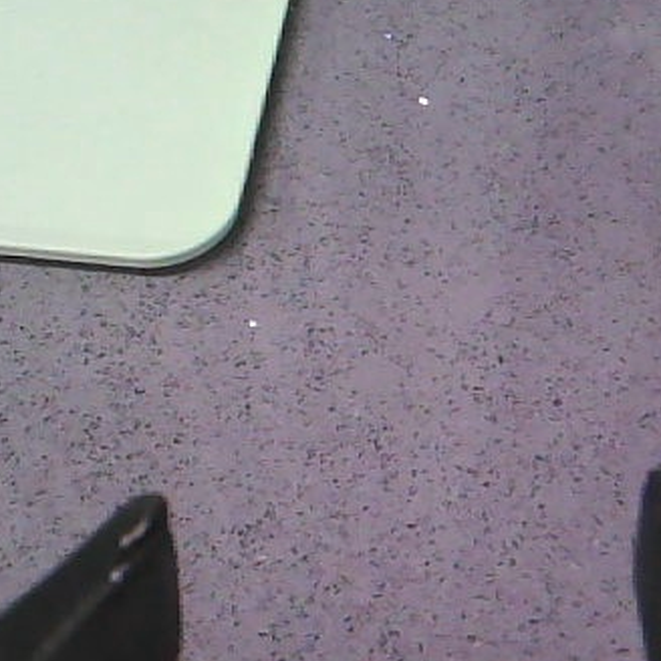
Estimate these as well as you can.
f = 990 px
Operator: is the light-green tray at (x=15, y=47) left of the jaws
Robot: yes
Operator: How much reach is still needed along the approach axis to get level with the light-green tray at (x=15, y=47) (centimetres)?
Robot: ~37.2 cm
